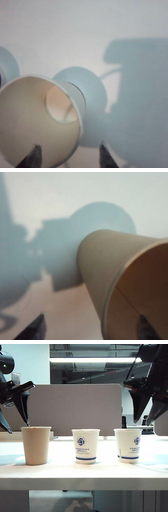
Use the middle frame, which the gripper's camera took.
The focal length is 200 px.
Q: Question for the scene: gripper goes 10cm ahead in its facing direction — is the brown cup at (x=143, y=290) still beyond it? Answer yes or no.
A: no
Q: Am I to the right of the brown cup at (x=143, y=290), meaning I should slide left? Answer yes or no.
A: no
